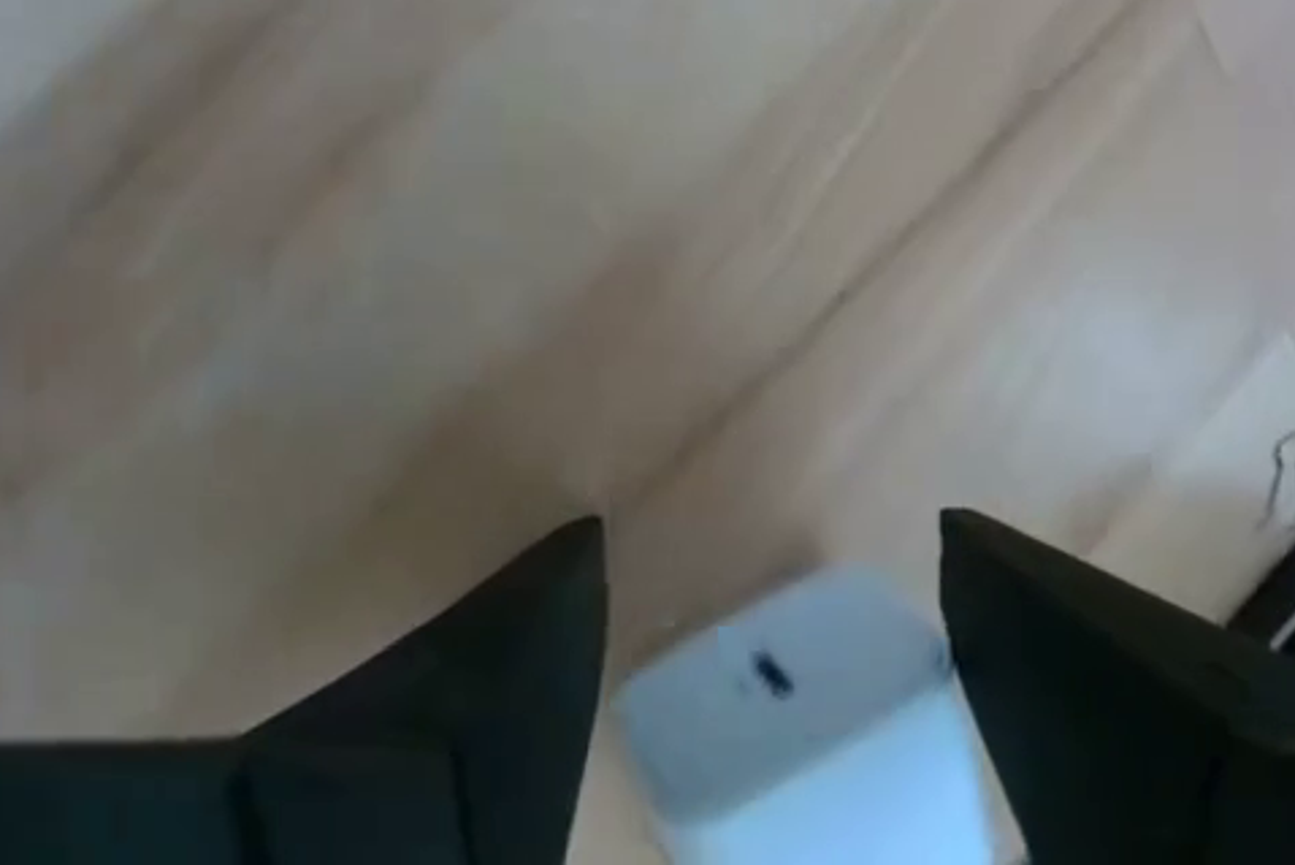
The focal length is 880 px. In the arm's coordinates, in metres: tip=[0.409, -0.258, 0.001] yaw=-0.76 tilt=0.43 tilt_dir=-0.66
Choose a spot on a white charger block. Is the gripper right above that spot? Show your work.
White charger block: pixel (811, 730)
Where the gripper would land: (762, 536)
Error right in the picture ≈ -0.006 m (measured in the arm's xy plane; from this camera angle, the point appears right of the landing spot)
Error up in the picture ≈ -0.011 m
Picture right, in the arm's axes = (cos(yaw), sin(yaw)) = (cos(-0.76), sin(-0.76)) = (0.725, -0.689)
Picture up, in the arm's axes = (-sin(yaw), cos(yaw)) = (0.689, 0.725)
Move = error right · picture right + error up · picture up = -0.006 · (0.725, -0.689) + (-0.011) · (0.689, 0.725) = (-0.012, -0.004) m
New position = tip + move = (0.409, -0.258) + (-0.012, -0.004) = (0.397, -0.262) m
Distance to move = √((-0.012)² + (-0.004)²) = 0.013 m
Lined up (within 0.02 m)? 0.013 < 0.02, so yes
